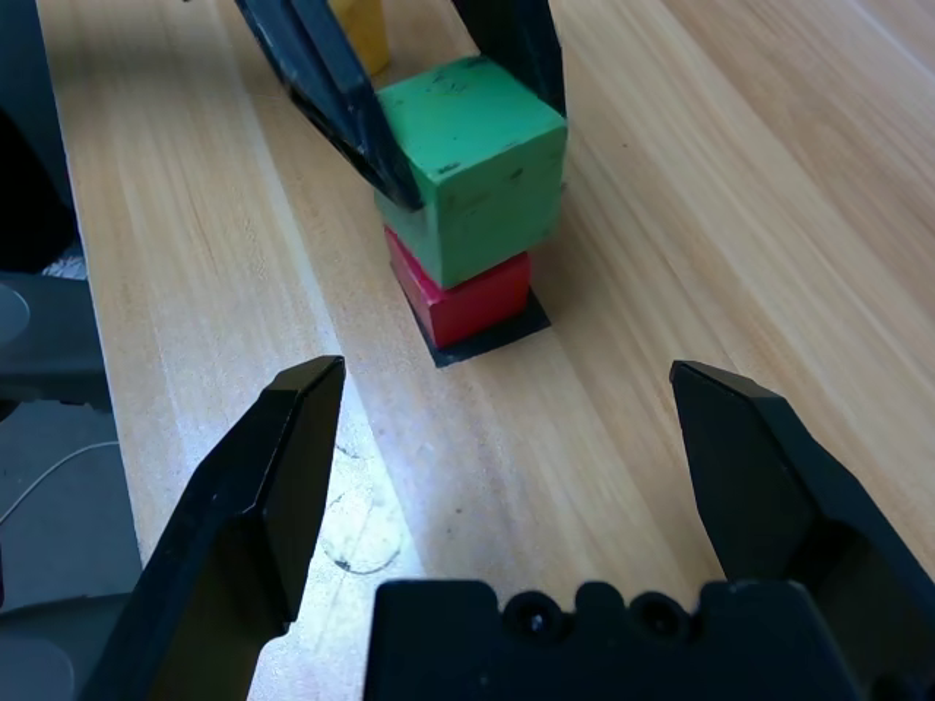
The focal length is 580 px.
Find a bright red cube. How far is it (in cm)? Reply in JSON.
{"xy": [471, 301], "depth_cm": 20.8}
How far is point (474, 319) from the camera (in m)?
0.22
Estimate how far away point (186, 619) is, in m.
0.07
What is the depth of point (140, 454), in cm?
21.4
